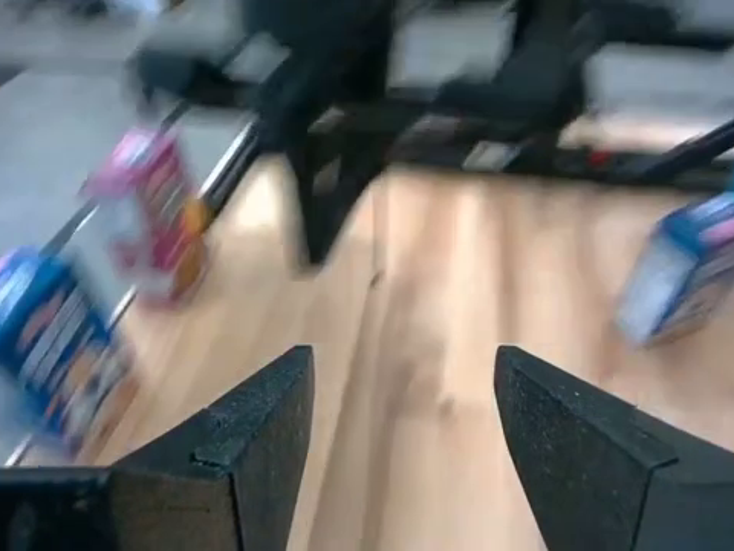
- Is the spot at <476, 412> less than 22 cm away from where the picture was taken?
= Nope.
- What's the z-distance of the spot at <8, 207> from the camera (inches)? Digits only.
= 79.2
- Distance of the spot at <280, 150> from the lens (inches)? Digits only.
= 9.0
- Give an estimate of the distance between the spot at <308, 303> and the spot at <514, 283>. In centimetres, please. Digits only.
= 20.9
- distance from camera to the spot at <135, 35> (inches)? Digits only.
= 133.4
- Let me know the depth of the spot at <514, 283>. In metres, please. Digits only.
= 0.488
